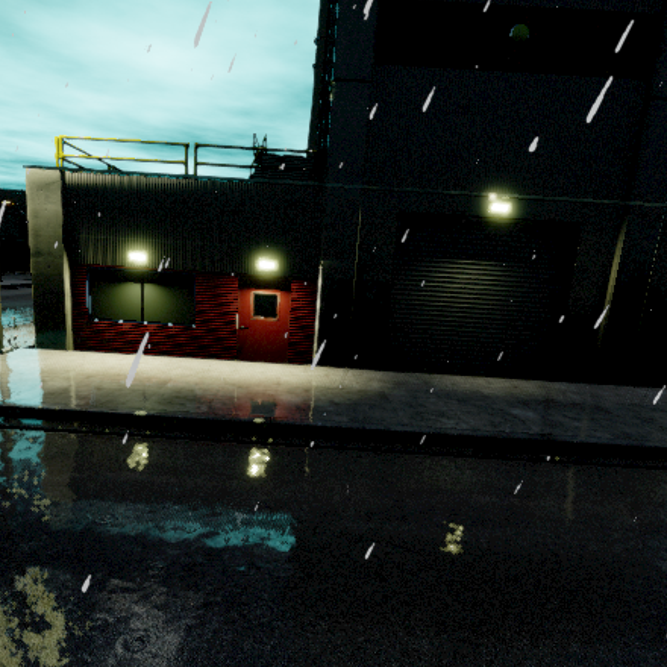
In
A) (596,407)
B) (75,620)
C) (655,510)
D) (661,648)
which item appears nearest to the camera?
(75,620)

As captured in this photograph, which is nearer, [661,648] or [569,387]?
[661,648]

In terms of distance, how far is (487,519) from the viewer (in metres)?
6.30

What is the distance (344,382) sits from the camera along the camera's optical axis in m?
12.1

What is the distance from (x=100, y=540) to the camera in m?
4.95

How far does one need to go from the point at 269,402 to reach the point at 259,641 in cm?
621

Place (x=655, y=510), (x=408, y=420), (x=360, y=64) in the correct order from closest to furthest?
(x=655, y=510), (x=408, y=420), (x=360, y=64)

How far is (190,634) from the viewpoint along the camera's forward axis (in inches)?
149

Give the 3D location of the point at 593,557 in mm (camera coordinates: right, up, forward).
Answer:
(2971, -2593, 5638)

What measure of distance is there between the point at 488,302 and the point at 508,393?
3.16m

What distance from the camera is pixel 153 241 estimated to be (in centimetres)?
1332

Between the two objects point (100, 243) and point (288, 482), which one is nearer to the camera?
point (288, 482)

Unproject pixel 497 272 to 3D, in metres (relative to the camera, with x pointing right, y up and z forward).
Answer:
(4.60, 1.67, 14.37)

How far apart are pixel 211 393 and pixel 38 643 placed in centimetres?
678

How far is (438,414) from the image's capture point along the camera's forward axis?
9987 mm

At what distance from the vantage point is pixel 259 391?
34.8 feet

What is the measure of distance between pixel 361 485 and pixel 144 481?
3.08 m

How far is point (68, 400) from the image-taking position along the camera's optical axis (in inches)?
348

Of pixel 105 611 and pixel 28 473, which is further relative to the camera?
pixel 28 473

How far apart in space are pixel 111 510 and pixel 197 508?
41.0 inches

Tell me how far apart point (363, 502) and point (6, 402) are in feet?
22.1

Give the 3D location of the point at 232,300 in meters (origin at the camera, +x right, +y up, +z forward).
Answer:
(-2.89, 0.88, 13.67)

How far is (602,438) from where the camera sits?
9.21m
